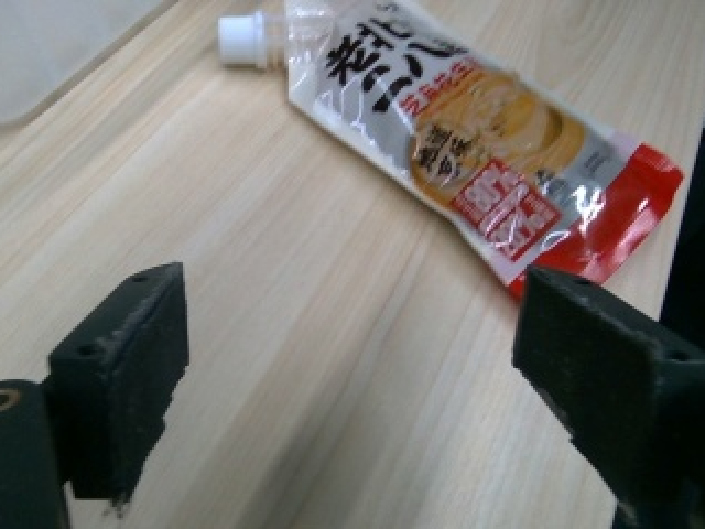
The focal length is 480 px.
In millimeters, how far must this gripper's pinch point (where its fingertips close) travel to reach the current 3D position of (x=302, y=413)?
45

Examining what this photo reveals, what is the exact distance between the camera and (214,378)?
0.452 ft

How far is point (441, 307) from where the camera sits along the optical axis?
16.1 centimetres

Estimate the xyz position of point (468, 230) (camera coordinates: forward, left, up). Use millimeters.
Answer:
(168, -39, 12)

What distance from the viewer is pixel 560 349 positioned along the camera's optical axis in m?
0.087

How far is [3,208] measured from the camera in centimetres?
14.8

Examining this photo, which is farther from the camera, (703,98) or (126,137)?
(703,98)

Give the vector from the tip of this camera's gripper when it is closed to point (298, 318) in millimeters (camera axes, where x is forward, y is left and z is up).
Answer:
(37, 17, -9)

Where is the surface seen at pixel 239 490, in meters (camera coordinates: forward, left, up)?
(0.126, 0.031, -0.061)

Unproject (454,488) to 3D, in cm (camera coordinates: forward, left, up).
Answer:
(13.7, -2.9, -6.3)

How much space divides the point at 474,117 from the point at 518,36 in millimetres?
86

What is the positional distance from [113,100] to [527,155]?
153mm

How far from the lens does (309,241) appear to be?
6.43 inches

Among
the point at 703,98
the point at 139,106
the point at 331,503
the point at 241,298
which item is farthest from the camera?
the point at 703,98

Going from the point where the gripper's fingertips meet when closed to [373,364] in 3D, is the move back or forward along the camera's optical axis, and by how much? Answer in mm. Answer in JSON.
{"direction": "forward", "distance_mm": 34}

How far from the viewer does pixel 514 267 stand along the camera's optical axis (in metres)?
0.163

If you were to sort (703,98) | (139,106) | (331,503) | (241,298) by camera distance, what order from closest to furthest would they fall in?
(331,503), (241,298), (139,106), (703,98)

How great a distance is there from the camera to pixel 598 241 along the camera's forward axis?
0.163 meters

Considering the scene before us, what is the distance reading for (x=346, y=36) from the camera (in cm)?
18.5

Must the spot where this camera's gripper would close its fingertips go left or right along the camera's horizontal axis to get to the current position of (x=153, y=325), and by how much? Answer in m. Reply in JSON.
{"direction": "left", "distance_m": 0.031}

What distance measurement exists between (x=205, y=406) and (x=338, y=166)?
9.7 cm

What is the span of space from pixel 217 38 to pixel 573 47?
16.5cm

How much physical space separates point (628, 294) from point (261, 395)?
0.133 metres

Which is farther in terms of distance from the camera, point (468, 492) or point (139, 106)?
point (139, 106)

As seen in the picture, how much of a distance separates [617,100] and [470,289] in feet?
0.412

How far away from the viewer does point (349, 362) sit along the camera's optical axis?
0.147m
